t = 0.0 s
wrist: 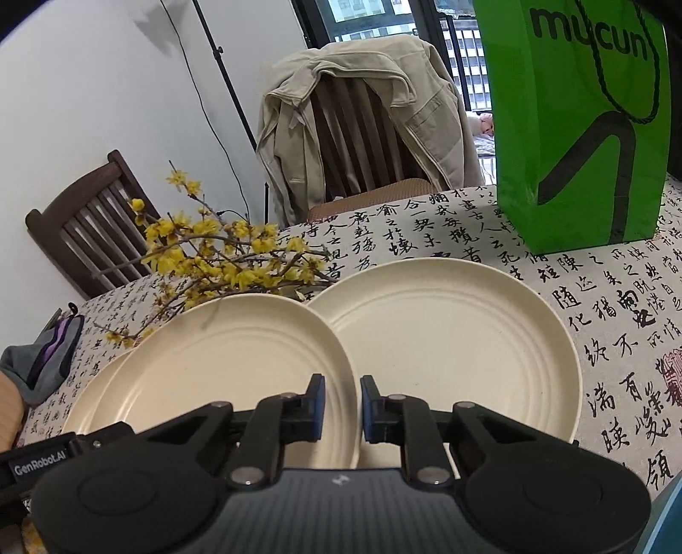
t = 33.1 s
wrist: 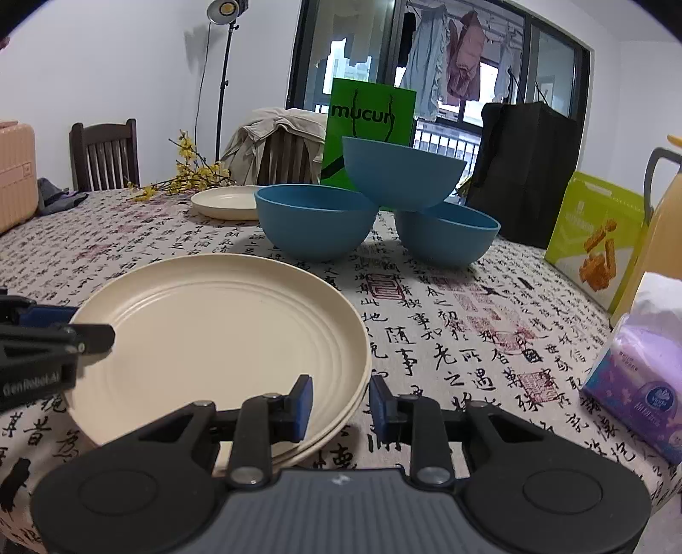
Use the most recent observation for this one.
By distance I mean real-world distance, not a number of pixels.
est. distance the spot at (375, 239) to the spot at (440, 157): 21.0 cm
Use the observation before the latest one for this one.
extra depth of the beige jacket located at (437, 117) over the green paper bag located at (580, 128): 62.0 cm
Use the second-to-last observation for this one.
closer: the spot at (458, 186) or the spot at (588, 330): the spot at (588, 330)
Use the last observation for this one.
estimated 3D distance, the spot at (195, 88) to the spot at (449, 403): 228.1 cm
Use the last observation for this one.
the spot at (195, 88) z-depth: 155.5 cm
